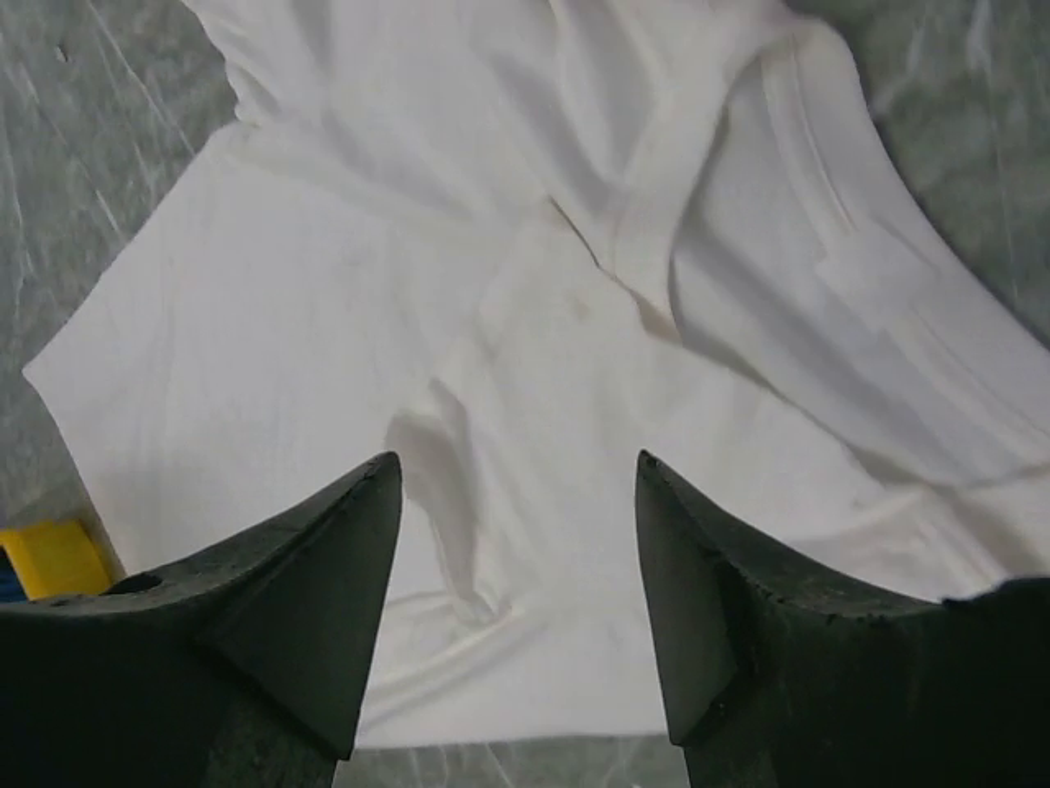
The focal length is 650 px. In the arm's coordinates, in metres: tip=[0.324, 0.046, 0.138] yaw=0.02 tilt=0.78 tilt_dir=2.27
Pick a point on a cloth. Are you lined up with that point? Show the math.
Cloth: at (515, 245)
Going straight down, the gripper lands at: (700, 357)
Gap right in the picture ≈ -0.085 m
Gap up in the picture ≈ 0.040 m
Picture right, in the arm's axes = (cos(yaw), sin(yaw)) = (cos(0.02), sin(0.02)) = (1.000, 0.020)
Picture up, in the arm's axes = (-sin(yaw), cos(yaw)) = (-0.020, 1.000)
Move = gap right * picture right + gap up * picture up = -0.085 * (1.000, 0.020) + 0.040 * (-0.020, 1.000) = (-0.086, 0.038) m
Goal = tip + move = (0.324, 0.046) + (-0.086, 0.038) = (0.238, 0.084) m
Distance to move = sqrt((-0.086)^2 + 0.038^2) = 0.094 m
Lined up (within 0.02 m)? 0.094 >= 0.02, so no
